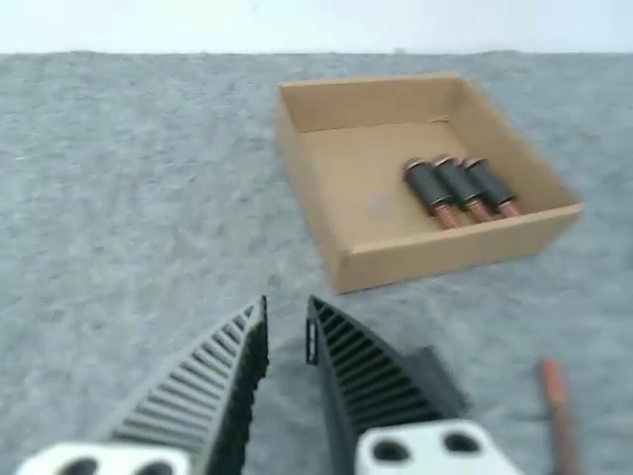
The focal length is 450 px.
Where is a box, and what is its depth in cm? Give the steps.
Pixel: (362, 189)
Endpoints: (295, 192), (529, 145)
Apparent size = √((529 - 295)² + (192 - 145)²) = 239 px
Actual size ≈ 14.0 cm
Distance = focal length · actual size / apparent size = 450 · 14.0 / 239 = 26.4 cm
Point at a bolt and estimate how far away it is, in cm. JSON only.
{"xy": [556, 396], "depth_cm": 19.7}
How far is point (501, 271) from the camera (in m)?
0.237
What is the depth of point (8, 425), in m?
0.180
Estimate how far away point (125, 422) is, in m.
0.081
